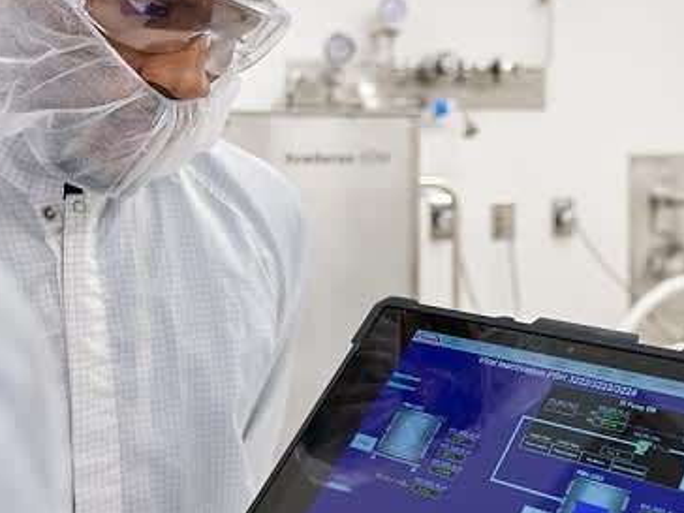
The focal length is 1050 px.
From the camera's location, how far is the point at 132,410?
1.06 metres

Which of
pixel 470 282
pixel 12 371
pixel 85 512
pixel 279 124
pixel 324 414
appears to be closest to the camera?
pixel 12 371

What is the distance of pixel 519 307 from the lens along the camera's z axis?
307 cm

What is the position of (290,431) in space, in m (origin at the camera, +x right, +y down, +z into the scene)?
(-0.11, 0.41, 2.50)

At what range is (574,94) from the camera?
3.07 metres

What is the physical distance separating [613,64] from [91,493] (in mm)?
2469

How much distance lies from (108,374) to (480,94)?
2139mm

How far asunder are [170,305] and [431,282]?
6.44 ft

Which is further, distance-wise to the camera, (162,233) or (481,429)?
(162,233)

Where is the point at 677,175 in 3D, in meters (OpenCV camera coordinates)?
(1.04, -0.25, 3.16)

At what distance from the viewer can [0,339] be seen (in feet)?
1.05

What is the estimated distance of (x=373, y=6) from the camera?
2.94 metres

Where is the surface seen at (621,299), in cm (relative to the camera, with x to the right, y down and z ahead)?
(85, 13, 313)

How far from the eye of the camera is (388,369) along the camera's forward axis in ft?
2.72

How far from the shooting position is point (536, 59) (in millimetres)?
3044

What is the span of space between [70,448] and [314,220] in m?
1.52

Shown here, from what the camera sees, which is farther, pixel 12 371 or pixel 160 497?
pixel 160 497

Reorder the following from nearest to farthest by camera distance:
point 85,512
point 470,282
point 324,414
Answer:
point 324,414 → point 85,512 → point 470,282

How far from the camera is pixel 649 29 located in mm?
3121

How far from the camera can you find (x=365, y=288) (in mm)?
2542

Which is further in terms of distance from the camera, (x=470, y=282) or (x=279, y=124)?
(x=470, y=282)

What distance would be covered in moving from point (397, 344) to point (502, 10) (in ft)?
7.73

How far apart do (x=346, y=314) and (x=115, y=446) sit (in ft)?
5.00
